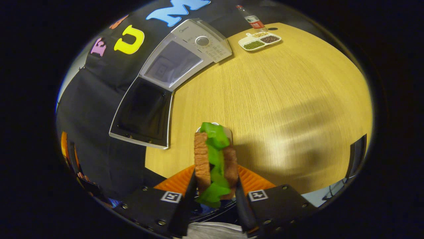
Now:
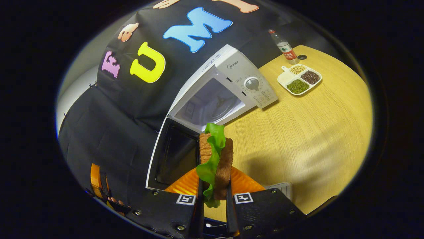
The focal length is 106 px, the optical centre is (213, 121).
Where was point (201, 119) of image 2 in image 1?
[170, 78]
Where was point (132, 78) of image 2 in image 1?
[115, 53]
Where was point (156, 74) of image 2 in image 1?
[136, 46]
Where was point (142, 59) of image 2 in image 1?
[126, 37]
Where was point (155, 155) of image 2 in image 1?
[122, 107]
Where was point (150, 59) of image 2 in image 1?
[132, 36]
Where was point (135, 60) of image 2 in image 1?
[120, 39]
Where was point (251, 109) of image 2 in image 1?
[210, 64]
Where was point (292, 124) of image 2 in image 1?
[239, 73]
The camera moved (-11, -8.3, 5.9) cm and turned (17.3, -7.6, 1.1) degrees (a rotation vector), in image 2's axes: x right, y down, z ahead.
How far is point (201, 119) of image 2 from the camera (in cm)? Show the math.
Match in image 1: (170, 78)
Lens distortion: too large to triangulate
Estimated depth ≈ 53.8 cm
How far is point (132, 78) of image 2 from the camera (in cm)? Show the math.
Match in image 1: (115, 53)
Lens distortion: too large to triangulate
Estimated depth ≈ 61.1 cm
